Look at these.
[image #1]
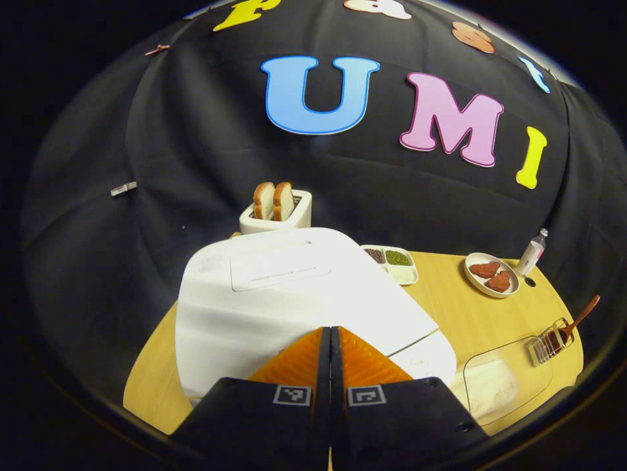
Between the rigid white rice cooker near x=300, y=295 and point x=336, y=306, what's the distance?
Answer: 1.4 inches
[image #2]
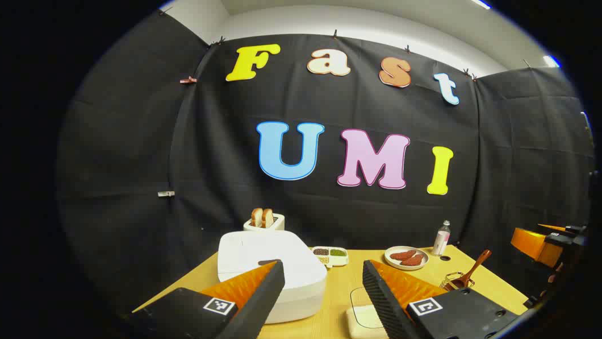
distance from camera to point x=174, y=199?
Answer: 32.5 inches
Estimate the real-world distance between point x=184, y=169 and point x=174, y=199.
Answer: 7.9 inches
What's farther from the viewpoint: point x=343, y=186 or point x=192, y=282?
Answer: point x=343, y=186
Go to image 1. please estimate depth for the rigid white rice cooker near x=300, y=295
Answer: 7.6 inches
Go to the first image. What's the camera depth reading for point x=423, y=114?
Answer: 17.1 inches
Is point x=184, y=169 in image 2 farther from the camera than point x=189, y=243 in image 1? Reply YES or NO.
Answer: YES
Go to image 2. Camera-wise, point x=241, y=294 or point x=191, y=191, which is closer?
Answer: point x=241, y=294
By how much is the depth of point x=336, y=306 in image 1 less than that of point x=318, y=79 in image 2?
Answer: 26.3 inches
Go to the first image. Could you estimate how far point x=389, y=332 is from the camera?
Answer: 5.9 inches
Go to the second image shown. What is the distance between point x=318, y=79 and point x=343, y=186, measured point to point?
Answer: 25.2 inches
